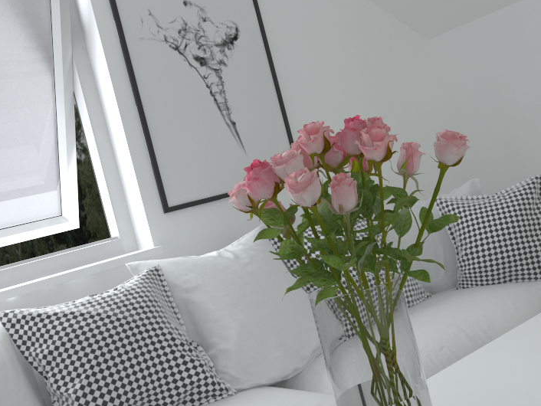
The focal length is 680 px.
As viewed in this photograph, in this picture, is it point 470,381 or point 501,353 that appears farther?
point 501,353

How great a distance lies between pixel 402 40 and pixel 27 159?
2.04 metres

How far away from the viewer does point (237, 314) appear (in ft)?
7.18

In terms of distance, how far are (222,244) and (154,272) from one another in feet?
1.97

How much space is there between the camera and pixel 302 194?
991mm

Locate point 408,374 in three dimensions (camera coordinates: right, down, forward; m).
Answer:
(0.23, 0.28, 1.12)

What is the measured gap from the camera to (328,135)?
115 centimetres

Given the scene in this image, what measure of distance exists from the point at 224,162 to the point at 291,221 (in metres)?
1.72

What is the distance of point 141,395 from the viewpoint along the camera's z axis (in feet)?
6.40

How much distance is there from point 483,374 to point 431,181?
7.41 feet

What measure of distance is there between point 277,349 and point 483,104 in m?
2.07

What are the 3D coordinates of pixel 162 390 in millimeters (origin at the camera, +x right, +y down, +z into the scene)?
(-312, 540, 1984)

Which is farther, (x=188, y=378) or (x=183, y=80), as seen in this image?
(x=183, y=80)

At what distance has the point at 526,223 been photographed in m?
2.58

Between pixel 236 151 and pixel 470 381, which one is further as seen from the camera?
pixel 236 151

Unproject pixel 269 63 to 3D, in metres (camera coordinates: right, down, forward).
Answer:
(-0.01, -0.64, 3.09)

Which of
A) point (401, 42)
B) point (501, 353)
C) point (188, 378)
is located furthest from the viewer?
point (401, 42)

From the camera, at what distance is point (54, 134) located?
9.27 ft

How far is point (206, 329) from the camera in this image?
2173mm

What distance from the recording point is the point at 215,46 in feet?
9.62

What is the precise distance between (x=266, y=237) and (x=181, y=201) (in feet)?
5.42

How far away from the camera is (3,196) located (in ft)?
9.14

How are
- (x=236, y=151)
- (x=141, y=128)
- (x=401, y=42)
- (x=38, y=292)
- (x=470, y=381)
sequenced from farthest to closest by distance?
(x=401, y=42) → (x=236, y=151) → (x=141, y=128) → (x=38, y=292) → (x=470, y=381)
